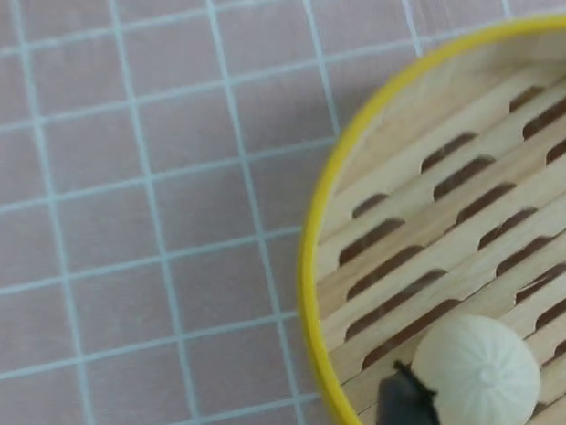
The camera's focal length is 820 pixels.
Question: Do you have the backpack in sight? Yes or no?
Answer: no

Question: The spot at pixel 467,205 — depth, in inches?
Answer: Close to 14 in.

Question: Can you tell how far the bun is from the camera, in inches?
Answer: It's 13 in away.

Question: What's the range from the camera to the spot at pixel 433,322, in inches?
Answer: About 14 in from the camera.

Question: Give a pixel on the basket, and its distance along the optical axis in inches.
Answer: 329,243, 14 in

